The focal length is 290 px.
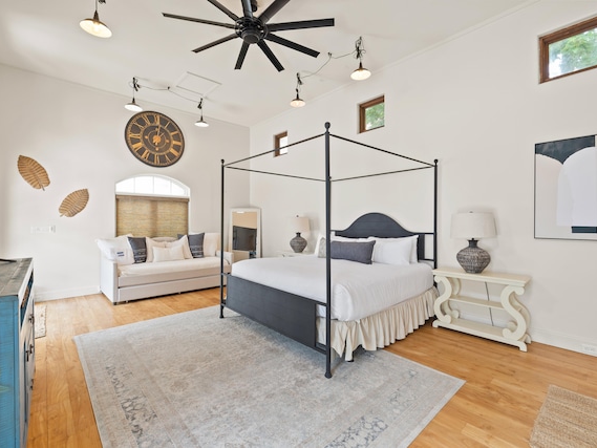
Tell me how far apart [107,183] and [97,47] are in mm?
2121

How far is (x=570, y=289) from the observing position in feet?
9.02

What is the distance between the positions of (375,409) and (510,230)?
2384mm

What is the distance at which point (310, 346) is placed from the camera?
8.15 feet

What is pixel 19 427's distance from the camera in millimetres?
1227

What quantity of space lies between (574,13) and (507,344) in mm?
3183

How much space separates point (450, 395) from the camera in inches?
80.9

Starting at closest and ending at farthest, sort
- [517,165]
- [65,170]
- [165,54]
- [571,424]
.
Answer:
[571,424] → [517,165] → [165,54] → [65,170]

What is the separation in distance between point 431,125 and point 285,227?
3.20 metres

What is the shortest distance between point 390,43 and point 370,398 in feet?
12.5

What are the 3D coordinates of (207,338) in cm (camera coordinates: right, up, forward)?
(-94, -118, 303)

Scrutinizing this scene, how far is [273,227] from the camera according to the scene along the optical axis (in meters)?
6.24

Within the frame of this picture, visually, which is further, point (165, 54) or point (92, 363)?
point (165, 54)

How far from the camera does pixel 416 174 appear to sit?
152 inches

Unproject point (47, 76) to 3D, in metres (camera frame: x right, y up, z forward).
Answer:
(-3.79, 2.24, 4.44)

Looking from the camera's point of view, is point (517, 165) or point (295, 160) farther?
point (295, 160)

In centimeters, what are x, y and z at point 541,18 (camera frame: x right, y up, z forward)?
(240, 203, 288)

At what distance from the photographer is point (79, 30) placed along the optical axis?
132 inches

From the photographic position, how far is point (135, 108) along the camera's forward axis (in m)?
4.41

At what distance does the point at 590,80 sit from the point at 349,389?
134 inches

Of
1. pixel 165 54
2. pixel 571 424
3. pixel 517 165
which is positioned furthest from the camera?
pixel 165 54

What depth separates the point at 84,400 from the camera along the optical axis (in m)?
2.01

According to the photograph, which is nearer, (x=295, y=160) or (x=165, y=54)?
(x=165, y=54)
